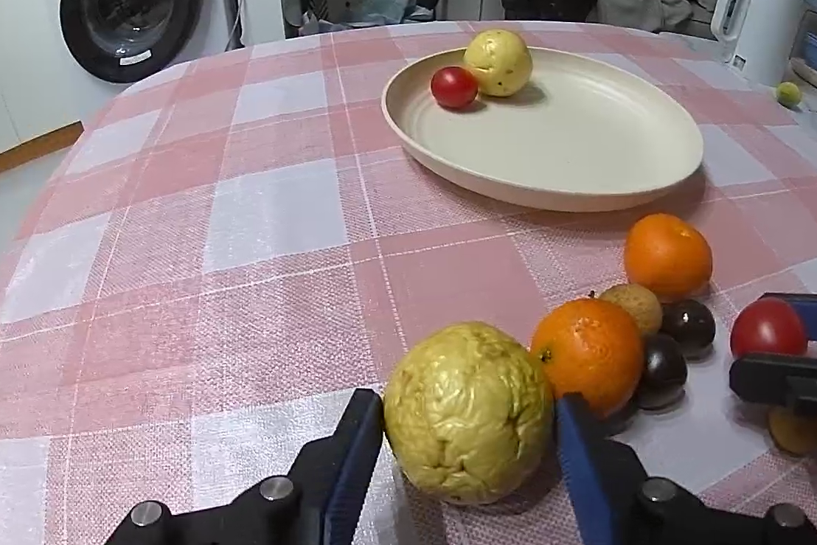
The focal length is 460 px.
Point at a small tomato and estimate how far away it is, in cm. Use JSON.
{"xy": [455, 86], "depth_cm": 27.1}
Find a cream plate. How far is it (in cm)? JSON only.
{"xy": [599, 154], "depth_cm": 25.9}
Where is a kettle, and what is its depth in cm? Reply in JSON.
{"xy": [757, 21], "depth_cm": 62.4}
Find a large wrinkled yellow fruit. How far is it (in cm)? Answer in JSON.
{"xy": [467, 412], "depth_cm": 10.5}
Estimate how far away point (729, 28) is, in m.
0.671
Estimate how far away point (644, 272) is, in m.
0.175
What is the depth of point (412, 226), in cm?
21.1
